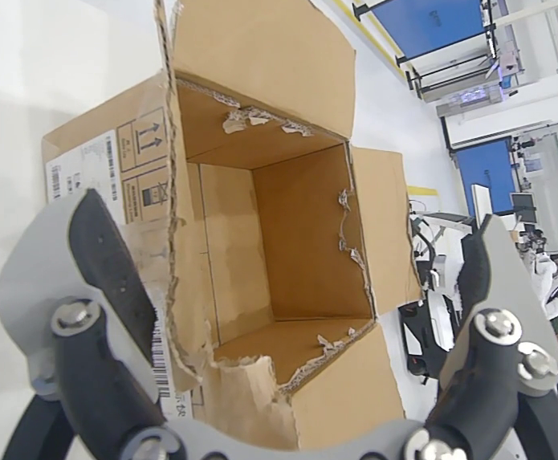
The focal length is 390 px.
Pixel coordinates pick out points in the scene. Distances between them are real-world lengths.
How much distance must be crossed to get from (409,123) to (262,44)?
14.742 ft

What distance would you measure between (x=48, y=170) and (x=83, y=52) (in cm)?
13.7

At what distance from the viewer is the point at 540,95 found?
4675 mm

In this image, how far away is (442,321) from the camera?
2.89m

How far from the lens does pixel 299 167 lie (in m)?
0.52

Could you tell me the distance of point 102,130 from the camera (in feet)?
0.91

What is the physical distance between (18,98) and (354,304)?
412 millimetres

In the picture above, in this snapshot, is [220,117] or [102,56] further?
[102,56]

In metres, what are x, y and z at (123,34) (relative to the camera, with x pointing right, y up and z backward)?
(-0.175, 0.218, -0.415)

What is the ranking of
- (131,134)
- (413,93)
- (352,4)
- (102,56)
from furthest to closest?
(413,93) → (352,4) → (102,56) → (131,134)

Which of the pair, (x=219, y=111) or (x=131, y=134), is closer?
(x=131, y=134)

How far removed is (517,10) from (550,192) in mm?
2803

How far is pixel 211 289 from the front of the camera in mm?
467

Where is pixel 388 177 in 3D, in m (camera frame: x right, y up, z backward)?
(0.162, 0.076, -0.555)

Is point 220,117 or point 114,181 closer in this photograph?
point 114,181

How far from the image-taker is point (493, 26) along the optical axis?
3.68m

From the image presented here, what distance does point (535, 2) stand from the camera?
14.681ft

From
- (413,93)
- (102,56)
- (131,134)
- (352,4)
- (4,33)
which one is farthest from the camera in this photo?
(413,93)

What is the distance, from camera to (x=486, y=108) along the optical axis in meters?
5.21

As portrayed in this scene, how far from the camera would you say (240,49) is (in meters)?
0.28

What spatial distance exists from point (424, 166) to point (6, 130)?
4683mm

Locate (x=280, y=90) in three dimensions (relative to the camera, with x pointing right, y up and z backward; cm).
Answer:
(0.2, 12.6, -33.8)

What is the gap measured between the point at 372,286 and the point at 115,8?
1184mm
